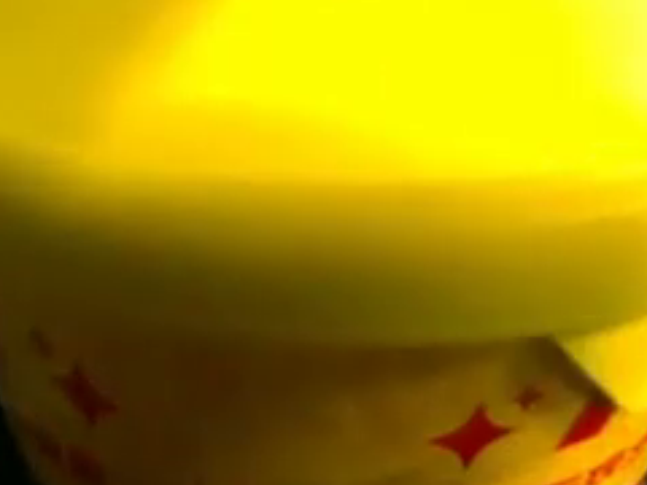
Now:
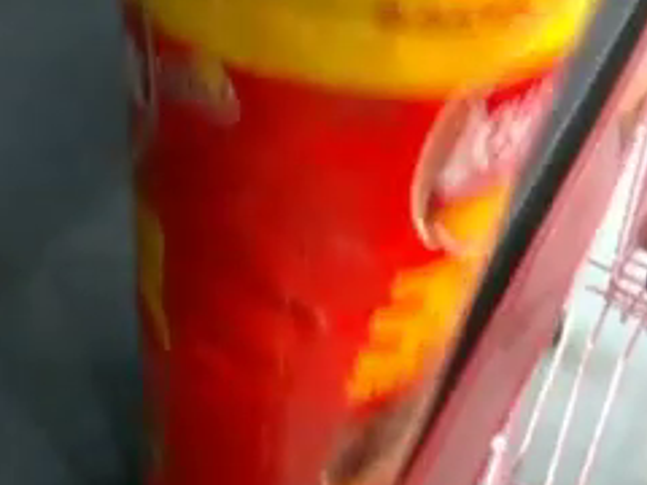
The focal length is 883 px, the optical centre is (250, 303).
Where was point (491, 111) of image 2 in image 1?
moved
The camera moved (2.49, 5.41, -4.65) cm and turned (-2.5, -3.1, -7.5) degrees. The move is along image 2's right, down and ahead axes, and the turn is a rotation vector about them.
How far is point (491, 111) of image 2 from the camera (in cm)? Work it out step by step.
Match in image 1: it moved, so can't triangulate
Depth ≈ 11.9 cm
